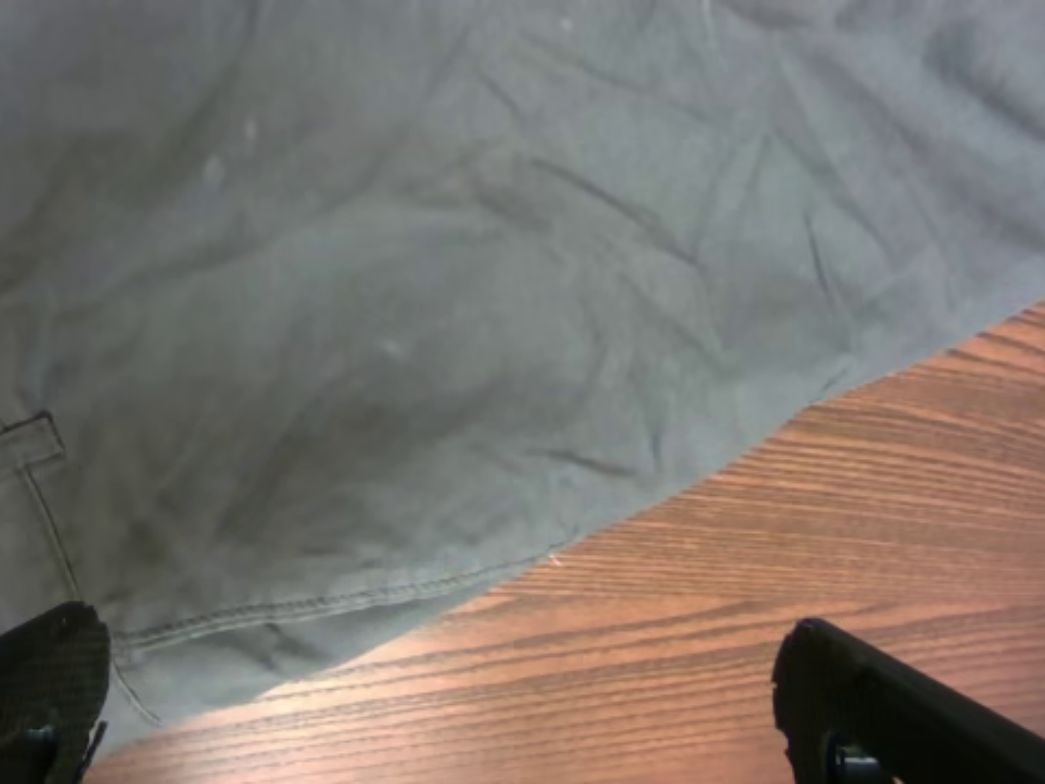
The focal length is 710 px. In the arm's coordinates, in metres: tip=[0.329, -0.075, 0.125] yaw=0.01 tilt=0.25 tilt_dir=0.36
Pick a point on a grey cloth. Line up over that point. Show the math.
Grey cloth: at (277, 297)
Where the gripper would land: (343, 346)
Offset right in the picture ≈ -0.019 m
Offset up in the picture ≈ 0.016 m
Picture right, in the arm's axes = (cos(yaw), sin(yaw)) = (cos(0.01), sin(0.01)) = (1.000, 0.010)
Picture up, in the arm's axes = (-sin(yaw), cos(yaw)) = (-0.010, 1.000)
Move = offset right * picture right + offset up * picture up = -0.019 * (1.000, 0.010) + 0.016 * (-0.010, 1.000) = (-0.019, 0.016) m
Goal = tip + move = (0.329, -0.075) + (-0.019, 0.016) = (0.310, -0.059) m
Distance to move = sqrt((-0.019)^2 + 0.016^2) = 0.025 m
Lined up before the move (within 0.02 m)? 0.025 >= 0.02, so no
